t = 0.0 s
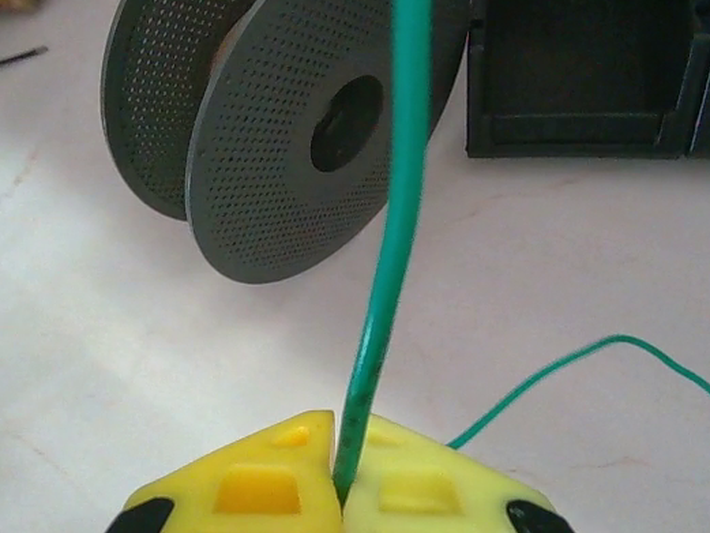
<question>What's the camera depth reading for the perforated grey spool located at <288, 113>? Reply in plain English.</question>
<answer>Close to 22.8 cm.</answer>
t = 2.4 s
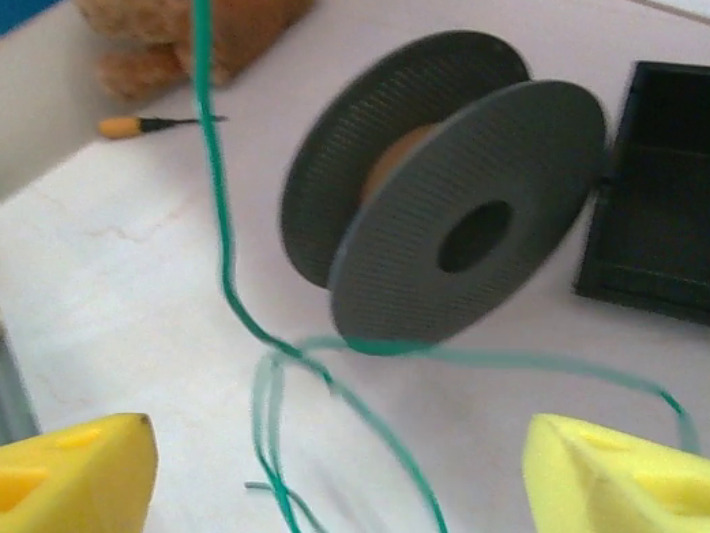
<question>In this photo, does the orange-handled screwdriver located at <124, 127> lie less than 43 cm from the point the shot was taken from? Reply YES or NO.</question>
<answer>NO</answer>
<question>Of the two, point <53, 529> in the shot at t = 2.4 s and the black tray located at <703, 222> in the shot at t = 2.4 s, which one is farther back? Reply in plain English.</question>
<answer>The black tray located at <703, 222> in the shot at t = 2.4 s is deeper.</answer>
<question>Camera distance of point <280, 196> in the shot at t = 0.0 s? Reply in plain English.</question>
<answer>26.0 cm, roughly.</answer>
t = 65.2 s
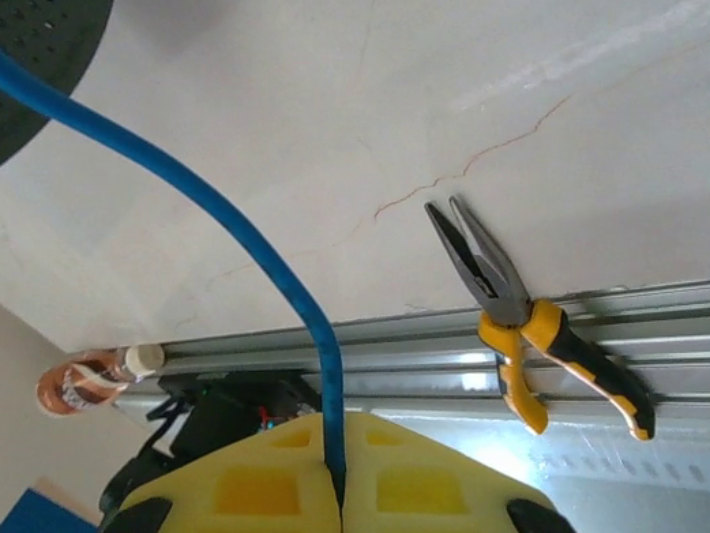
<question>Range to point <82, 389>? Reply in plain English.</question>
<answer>Its depth is about 51.2 cm.</answer>
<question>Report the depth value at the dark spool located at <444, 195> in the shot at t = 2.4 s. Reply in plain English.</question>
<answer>I'd estimate 27.1 cm.</answer>
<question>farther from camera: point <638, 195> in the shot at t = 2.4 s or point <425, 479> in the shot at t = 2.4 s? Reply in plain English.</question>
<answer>Point <638, 195> in the shot at t = 2.4 s is further.</answer>
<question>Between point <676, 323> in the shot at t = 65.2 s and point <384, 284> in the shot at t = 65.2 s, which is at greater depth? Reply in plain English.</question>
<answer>Point <384, 284> in the shot at t = 65.2 s.</answer>
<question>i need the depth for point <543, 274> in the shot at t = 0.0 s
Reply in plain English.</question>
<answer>Roughly 33.0 cm from the viewpoint.</answer>
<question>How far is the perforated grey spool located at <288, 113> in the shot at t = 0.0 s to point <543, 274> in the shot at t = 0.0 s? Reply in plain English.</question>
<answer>Roughly 18.9 cm.</answer>
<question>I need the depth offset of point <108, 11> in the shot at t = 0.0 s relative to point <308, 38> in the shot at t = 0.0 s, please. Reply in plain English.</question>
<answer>About 28.0 cm.</answer>
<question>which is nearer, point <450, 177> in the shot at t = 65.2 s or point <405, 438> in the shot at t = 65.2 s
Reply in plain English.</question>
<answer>I'd say point <405, 438> in the shot at t = 65.2 s.</answer>
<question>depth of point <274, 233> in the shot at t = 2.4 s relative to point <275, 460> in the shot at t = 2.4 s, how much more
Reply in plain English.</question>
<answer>It's 11.5 cm farther away.</answer>
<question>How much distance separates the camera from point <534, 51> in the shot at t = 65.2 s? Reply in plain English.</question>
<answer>Approximately 15.3 cm.</answer>
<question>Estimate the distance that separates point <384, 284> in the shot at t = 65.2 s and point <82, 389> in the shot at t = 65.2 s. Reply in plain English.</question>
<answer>I get 39.0 cm.</answer>
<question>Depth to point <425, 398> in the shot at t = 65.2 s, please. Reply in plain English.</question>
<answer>Approximately 34.1 cm.</answer>
